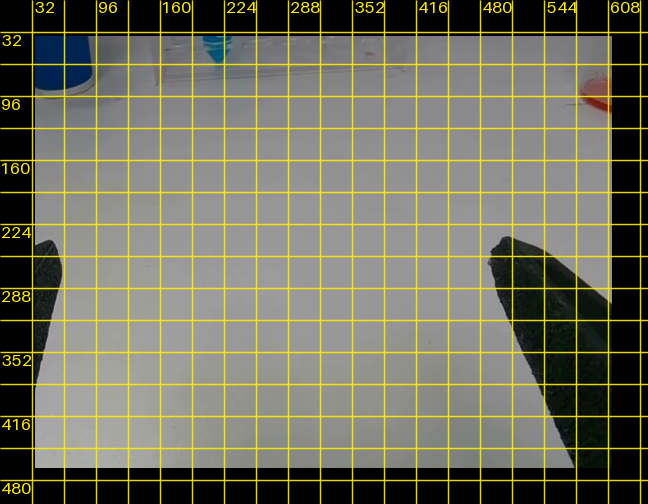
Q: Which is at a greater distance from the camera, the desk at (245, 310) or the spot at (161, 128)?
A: the spot at (161, 128)
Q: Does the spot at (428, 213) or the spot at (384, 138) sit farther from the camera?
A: the spot at (384, 138)
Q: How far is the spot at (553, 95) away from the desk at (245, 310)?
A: roughly 0.353 m
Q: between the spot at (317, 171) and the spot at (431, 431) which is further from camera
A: the spot at (317, 171)
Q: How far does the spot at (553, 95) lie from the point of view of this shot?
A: roughly 0.500 m
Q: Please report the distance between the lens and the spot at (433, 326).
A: roughly 0.289 m
